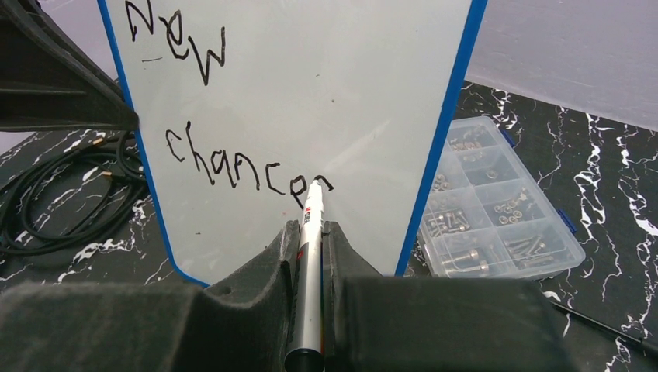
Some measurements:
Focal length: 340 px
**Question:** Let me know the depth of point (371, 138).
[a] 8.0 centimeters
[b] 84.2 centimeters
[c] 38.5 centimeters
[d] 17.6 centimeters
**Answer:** d

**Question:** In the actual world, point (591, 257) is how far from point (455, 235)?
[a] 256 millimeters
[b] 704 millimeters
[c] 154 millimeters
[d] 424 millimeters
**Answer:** c

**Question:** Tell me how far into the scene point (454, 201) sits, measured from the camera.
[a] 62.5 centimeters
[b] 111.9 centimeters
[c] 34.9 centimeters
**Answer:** c

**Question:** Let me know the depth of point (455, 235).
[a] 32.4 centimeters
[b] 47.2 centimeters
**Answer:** a

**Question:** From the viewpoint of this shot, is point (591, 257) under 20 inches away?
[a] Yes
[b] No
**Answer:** a

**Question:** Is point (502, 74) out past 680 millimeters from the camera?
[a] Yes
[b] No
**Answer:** b

